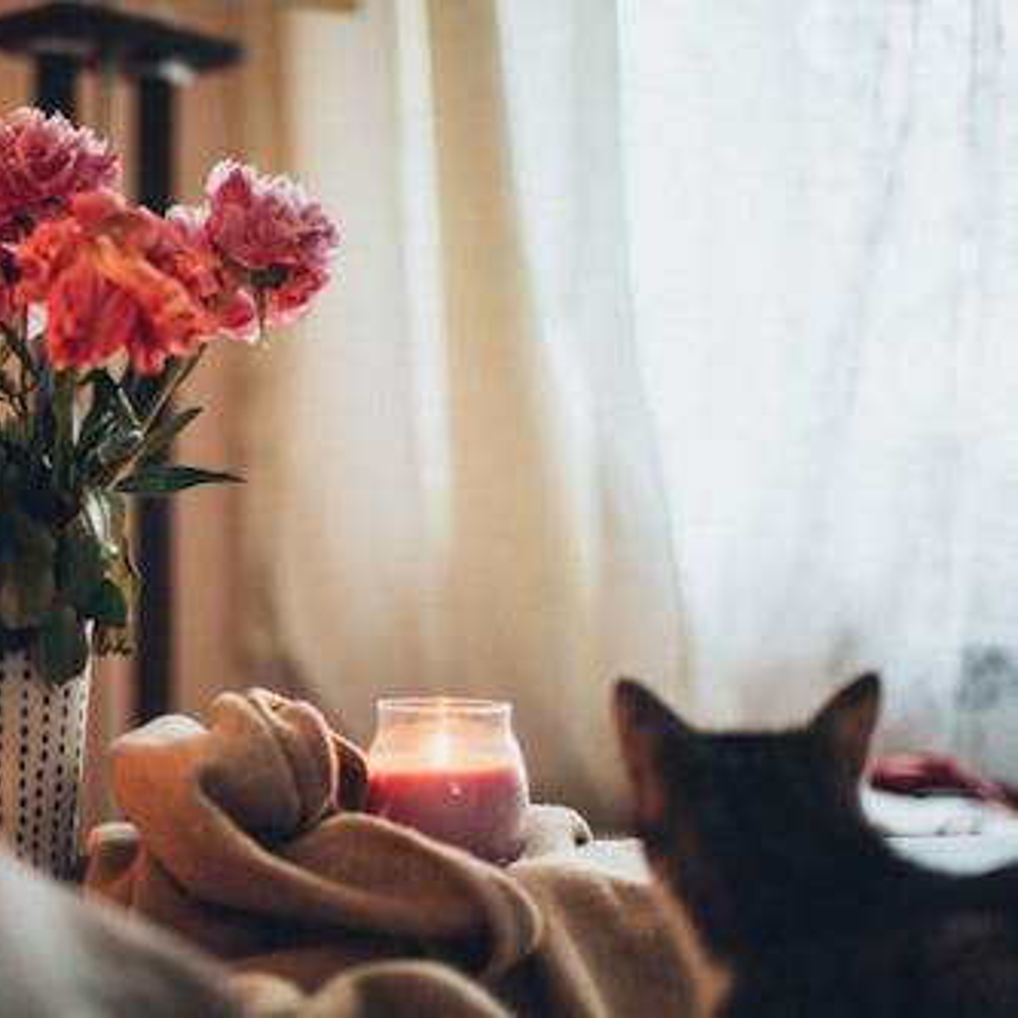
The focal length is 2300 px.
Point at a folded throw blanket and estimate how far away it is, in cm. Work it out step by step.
Pixel: (368, 881)
Opposite edges: (117, 796), (686, 985)
Apparent size = √((686 − 117)² + (985 − 796)²) = 600 px
True size ≈ 32.0 cm
Depth = focal length × true size ÷ apparent size = 2300 × 32.0 ÷ 600 = 122.7 cm
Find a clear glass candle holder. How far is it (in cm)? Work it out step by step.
Pixel: (450, 771)
Opposite edges: (377, 704), (521, 839)
Apparent size = √((521 − 377)² + (839 − 704)²) = 197 px
True size ≈ 11.7 cm
Depth = focal length × true size ÷ apparent size = 2300 × 11.7 ÷ 197 = 136.6 cm
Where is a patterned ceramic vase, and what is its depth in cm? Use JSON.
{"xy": [13, 759], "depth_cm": 139.5}
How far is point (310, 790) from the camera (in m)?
1.265
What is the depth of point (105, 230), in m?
1.296
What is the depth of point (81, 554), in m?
1.376
